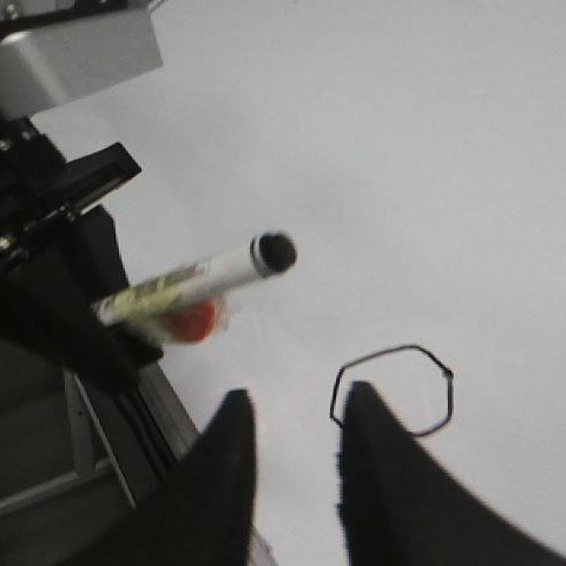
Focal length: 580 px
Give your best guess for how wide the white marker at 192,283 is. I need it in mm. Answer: 15
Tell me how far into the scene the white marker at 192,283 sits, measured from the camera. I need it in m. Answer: 0.215
